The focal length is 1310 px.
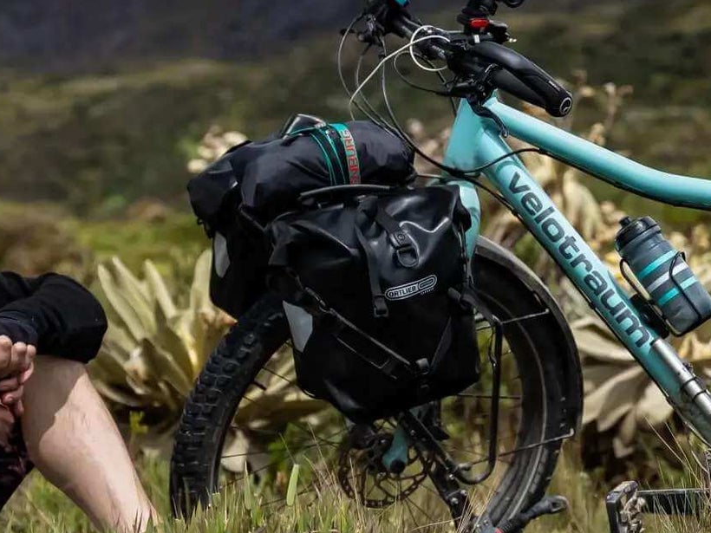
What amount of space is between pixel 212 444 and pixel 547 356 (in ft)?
2.88

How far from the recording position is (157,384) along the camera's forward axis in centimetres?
482

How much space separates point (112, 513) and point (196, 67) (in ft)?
102

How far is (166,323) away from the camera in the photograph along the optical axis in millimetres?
4698

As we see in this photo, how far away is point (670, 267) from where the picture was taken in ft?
10.3

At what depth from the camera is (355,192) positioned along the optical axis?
9.55 ft

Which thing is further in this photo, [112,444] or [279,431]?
[279,431]

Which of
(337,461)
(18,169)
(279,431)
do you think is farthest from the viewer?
(18,169)

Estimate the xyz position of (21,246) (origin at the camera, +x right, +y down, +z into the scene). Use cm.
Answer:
(-260, -16, 1004)

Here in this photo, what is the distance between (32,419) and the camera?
9.74 ft

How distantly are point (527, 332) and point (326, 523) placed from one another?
90 cm

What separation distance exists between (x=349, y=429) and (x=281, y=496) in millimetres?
489

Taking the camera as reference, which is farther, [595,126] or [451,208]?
[595,126]

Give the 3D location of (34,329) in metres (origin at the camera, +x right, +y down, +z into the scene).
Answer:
(-0.70, 0.14, 2.81)

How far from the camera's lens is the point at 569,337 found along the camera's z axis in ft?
10.8

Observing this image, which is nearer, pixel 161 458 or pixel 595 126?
pixel 161 458

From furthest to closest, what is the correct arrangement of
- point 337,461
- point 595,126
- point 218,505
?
point 595,126
point 337,461
point 218,505

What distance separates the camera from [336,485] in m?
2.96

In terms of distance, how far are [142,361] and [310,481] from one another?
5.37ft

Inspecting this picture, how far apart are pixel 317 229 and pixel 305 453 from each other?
1132 millimetres

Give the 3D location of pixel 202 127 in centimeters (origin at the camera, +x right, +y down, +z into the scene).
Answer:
(-224, -203, 1906)

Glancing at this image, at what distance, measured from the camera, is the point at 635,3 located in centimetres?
3419

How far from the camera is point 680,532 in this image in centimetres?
306
